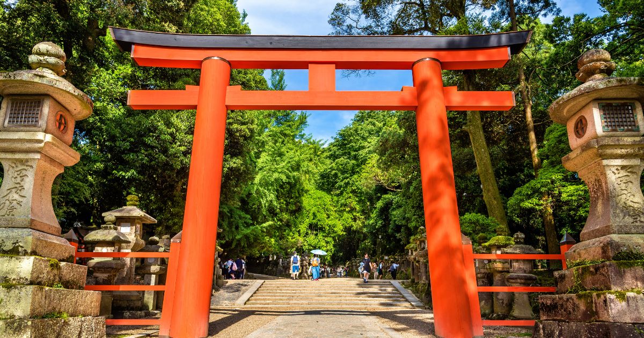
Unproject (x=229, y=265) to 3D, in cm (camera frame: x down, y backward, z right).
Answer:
(466, -1844, -445)

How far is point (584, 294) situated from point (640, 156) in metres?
1.44

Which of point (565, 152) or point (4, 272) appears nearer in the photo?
point (4, 272)

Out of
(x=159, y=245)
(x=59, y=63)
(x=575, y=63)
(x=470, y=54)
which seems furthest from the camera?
(x=575, y=63)

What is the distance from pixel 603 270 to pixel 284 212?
19.1m

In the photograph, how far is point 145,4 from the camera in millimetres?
11156

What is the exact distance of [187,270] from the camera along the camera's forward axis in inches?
183

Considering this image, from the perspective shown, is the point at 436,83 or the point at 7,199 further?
the point at 436,83

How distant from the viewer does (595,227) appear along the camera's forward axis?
376 cm

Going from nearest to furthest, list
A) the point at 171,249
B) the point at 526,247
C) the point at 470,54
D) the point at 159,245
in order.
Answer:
the point at 171,249
the point at 470,54
the point at 526,247
the point at 159,245

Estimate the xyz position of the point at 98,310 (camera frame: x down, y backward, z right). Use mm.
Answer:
(1597, -4289, -2515)

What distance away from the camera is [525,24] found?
1453cm

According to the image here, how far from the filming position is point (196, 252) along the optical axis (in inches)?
187

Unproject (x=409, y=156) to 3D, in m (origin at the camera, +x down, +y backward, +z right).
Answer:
(-0.49, -14.90, 3.43)

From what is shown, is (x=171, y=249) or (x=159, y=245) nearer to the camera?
(x=171, y=249)

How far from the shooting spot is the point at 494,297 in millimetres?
7406

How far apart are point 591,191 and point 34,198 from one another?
566 centimetres

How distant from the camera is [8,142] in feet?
12.3

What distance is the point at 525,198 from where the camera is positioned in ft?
36.5

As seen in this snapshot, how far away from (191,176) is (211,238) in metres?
0.86

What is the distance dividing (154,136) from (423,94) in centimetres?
1028

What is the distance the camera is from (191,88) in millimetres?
5613

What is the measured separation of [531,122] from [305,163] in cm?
1185
